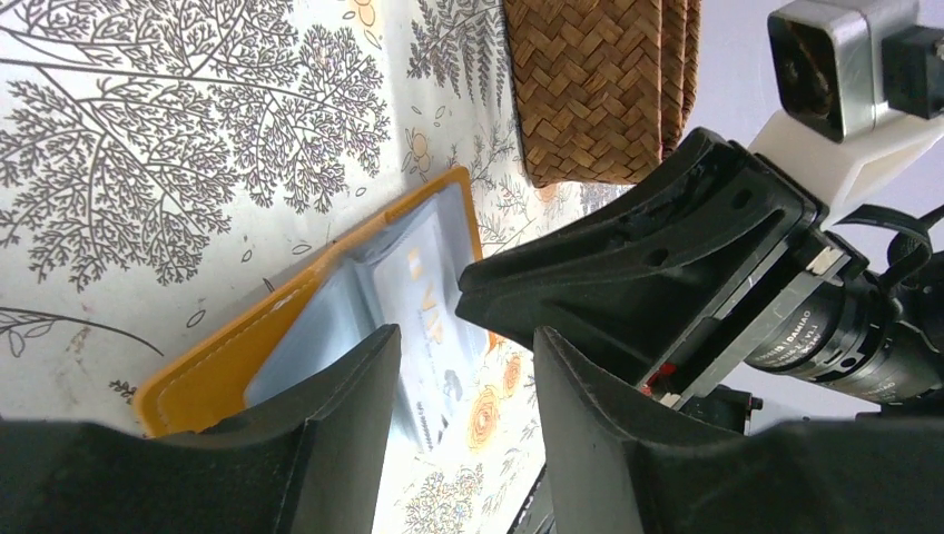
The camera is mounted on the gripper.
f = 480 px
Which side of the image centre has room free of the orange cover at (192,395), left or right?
right
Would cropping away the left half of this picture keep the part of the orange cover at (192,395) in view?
no
